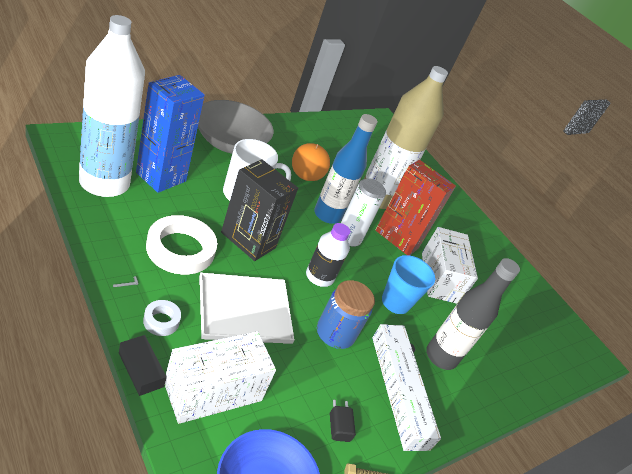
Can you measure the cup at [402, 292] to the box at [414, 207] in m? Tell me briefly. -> That's roughly 0.193 metres.
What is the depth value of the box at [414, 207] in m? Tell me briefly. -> I'd say 1.155 metres.
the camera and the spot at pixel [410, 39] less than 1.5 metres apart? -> no
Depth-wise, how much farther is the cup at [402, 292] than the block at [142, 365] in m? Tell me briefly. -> My estimate is 0.212 metres.
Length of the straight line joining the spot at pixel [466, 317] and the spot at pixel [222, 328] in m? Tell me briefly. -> I'd say 0.380 metres.
